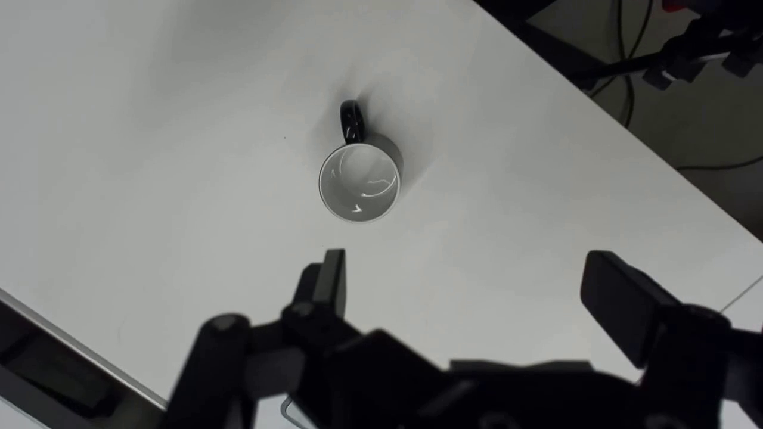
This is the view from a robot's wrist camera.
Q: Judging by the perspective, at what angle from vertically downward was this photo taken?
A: 17°
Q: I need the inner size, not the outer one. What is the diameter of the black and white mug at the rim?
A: 7.3 cm
